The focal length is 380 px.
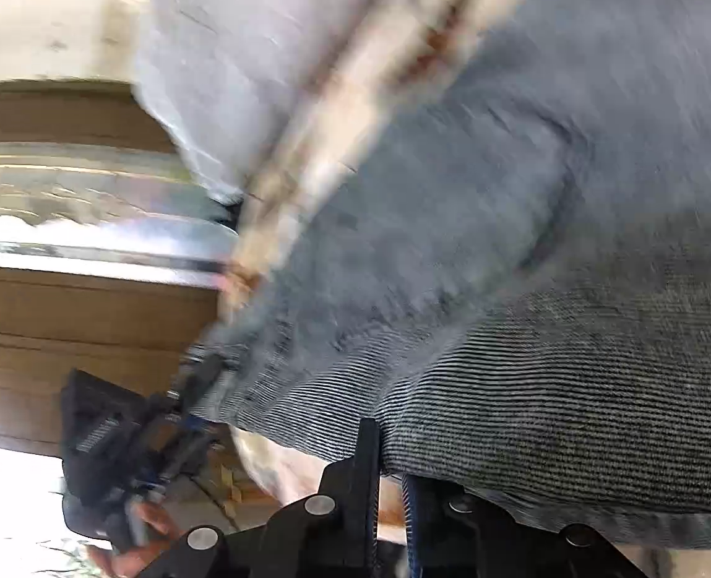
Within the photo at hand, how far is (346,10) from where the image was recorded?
319 millimetres

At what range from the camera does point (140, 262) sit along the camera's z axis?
2.680 ft

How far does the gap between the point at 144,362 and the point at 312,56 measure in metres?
0.715

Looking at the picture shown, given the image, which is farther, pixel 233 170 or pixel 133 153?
pixel 133 153

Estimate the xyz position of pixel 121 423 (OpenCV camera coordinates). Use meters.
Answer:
(-0.146, 0.078, 0.193)

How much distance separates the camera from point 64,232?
735mm

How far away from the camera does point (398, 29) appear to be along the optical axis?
0.300m

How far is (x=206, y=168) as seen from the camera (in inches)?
21.61

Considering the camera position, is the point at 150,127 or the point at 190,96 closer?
the point at 190,96

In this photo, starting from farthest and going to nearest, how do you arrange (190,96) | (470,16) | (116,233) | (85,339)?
1. (116,233)
2. (85,339)
3. (190,96)
4. (470,16)

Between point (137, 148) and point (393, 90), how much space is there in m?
0.868

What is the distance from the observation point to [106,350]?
729 mm

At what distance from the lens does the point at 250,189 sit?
1.940ft

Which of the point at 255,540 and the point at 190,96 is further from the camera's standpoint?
the point at 190,96

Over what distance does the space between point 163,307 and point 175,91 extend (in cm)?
50.6

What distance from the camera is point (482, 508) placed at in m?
0.068

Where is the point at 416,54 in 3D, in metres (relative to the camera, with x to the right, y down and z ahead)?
(0.045, -0.191, 0.263)

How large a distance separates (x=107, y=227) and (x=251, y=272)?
0.559m

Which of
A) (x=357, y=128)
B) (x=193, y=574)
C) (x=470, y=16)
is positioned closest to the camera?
(x=193, y=574)

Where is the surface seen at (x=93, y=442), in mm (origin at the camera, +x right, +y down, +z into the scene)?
(-163, 87, 178)

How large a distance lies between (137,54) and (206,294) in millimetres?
568

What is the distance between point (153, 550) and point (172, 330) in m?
0.686

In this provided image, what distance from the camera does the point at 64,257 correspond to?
2.377 ft
